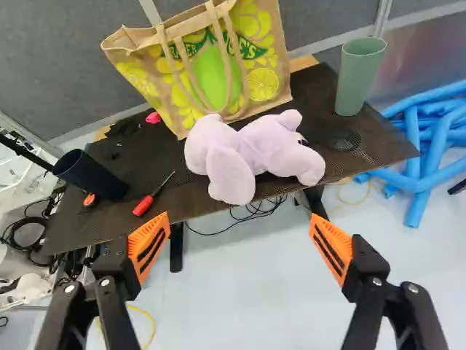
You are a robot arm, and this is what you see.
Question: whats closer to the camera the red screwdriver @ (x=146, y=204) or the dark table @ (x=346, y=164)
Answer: Pretty sure it's the dark table.

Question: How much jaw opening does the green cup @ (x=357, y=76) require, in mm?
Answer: I'd put it at 82 millimeters.

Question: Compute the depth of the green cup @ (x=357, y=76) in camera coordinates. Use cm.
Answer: It's 40.3 centimeters away.

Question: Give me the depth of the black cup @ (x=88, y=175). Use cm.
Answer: It's 45.4 centimeters away.

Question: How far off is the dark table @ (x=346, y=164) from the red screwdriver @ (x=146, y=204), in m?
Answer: The distance is about 0.539 meters.

